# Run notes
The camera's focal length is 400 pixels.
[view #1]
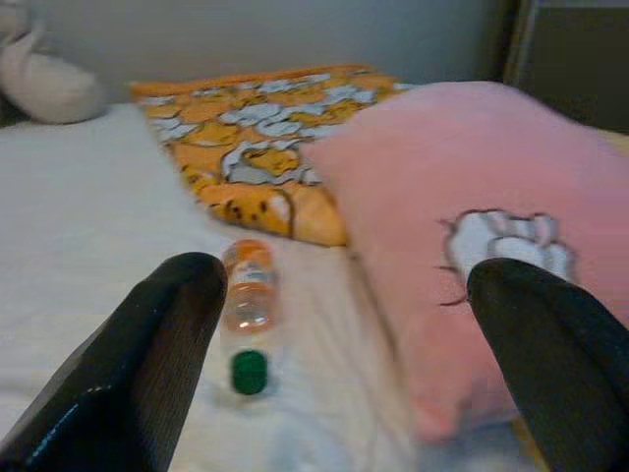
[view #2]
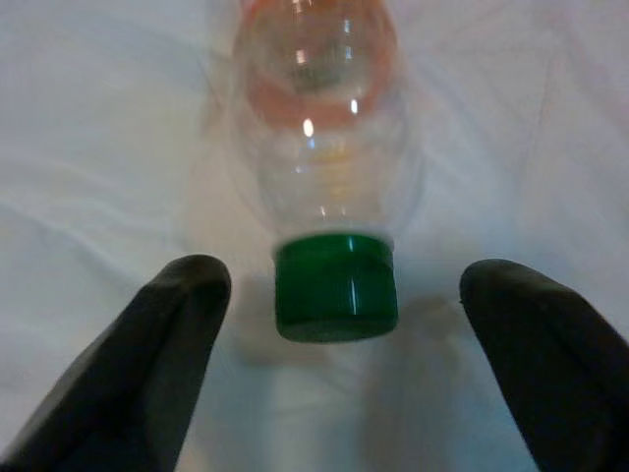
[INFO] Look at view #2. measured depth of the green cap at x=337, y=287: 95 mm
